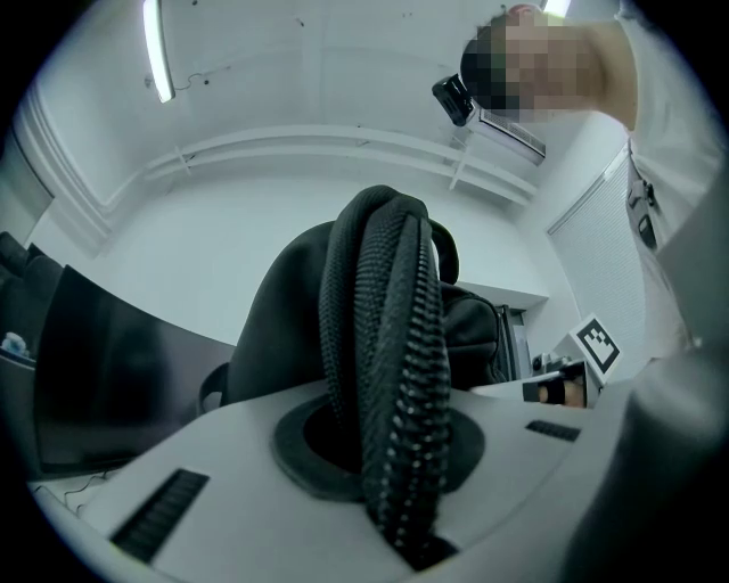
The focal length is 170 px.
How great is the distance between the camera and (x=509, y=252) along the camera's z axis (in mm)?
1294

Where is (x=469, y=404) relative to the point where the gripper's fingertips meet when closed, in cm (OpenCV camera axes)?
(4.0, 0.1, -4.5)

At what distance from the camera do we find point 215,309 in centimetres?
81.3

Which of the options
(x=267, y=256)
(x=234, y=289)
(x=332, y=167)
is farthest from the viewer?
(x=332, y=167)

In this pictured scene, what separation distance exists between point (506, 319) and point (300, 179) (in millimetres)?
2232

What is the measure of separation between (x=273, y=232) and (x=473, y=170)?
5.927 feet

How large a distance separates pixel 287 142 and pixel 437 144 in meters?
1.28

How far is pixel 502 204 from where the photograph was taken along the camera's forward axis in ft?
5.51

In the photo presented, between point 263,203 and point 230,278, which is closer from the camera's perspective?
point 230,278

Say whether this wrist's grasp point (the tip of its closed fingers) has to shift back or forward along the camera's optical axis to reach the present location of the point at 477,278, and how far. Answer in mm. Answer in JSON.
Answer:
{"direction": "forward", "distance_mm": 972}

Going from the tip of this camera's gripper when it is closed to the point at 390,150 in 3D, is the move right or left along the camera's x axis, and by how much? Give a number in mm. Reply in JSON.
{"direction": "right", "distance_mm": 200}

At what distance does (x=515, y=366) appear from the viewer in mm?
1014

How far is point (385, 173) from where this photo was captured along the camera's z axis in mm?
1584

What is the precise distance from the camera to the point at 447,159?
1.25 metres

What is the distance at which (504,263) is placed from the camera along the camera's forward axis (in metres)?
1.21

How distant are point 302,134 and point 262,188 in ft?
1.98

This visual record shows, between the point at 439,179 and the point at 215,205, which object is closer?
the point at 215,205

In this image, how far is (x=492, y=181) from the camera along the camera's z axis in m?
1.27

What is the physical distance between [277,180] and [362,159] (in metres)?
0.90

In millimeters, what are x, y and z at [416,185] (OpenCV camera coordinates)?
(502, -1065, 1546)

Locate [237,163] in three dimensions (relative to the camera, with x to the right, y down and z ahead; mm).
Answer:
(-1561, -1536, 1502)

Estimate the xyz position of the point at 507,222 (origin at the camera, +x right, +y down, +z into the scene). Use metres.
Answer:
(1.561, -0.750, 1.521)

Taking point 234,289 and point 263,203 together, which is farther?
point 263,203

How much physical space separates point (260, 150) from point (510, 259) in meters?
2.44

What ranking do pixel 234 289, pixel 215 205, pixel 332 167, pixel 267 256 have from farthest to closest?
pixel 332 167
pixel 215 205
pixel 267 256
pixel 234 289

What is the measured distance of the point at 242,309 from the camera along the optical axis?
83.5 cm

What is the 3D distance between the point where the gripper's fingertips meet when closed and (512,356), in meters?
1.55
